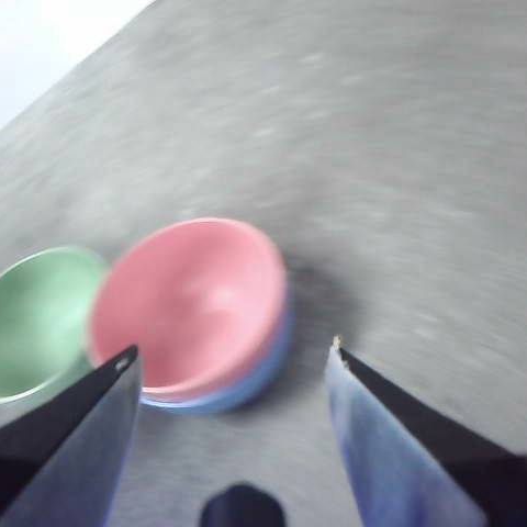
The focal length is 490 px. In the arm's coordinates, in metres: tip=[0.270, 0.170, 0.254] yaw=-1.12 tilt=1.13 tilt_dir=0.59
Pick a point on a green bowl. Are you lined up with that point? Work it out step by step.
Green bowl: pixel (18, 346)
Spot straight below the gripper: below the image
Offset right in the image: about -0.263 m
Offset up in the image: about 0.175 m
Image right, in the arm's axes = (cos(yaw), sin(yaw)) = (cos(-1.12), sin(-1.12)) = (0.436, -0.900)
Image up, in the arm's axes = (-sin(yaw), cos(yaw)) = (0.900, 0.436)
Move = offset right * image right + offset up * image up = -0.263 * (0.436, -0.900) + 0.175 * (0.900, 0.436) = (0.043, 0.313) m
Target = tip + move = (0.270, 0.170) + (0.043, 0.313) = (0.313, 0.483) m
Length of the move = sqrt(0.043^2 + 0.313^2) = 0.316 m
Lined up (within 0.02 m)? 0.316 >= 0.02, so no
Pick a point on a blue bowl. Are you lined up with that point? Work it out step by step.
Blue bowl: pixel (239, 392)
Spot straight below the gripper: below the image
Offset right in the image: about -0.048 m
Offset up in the image: about 0.093 m
Image right, in the arm's axes = (cos(yaw), sin(yaw)) = (cos(-1.12), sin(-1.12)) = (0.436, -0.900)
Image up, in the arm's axes = (-sin(yaw), cos(yaw)) = (0.900, 0.436)
Move = offset right * image right + offset up * image up = -0.048 * (0.436, -0.900) + 0.093 * (0.900, 0.436) = (0.063, 0.084) m
Target = tip + move = (0.270, 0.170) + (0.063, 0.084) = (0.333, 0.254) m
Length of the move = sqrt(0.063^2 + 0.084^2) = 0.105 m
Lined up (within 0.02 m)? 0.105 >= 0.02, so no
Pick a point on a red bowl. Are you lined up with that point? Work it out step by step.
Red bowl: pixel (195, 293)
Spot straight below the gripper: below the image
Offset right in the image: about -0.092 m
Offset up in the image: about 0.201 m
Image right, in the arm's axes = (cos(yaw), sin(yaw)) = (cos(-1.12), sin(-1.12)) = (0.436, -0.900)
Image up, in the arm's axes = (-sin(yaw), cos(yaw)) = (0.900, 0.436)
Move = offset right * image right + offset up * image up = -0.092 * (0.436, -0.900) + 0.201 * (0.900, 0.436) = (0.141, 0.170) m
Target = tip + move = (0.270, 0.170) + (0.141, 0.170) = (0.411, 0.340) m
Length of the move = sqrt(0.141^2 + 0.170^2) = 0.221 m
Lined up (within 0.02 m)? 0.221 >= 0.02, so no
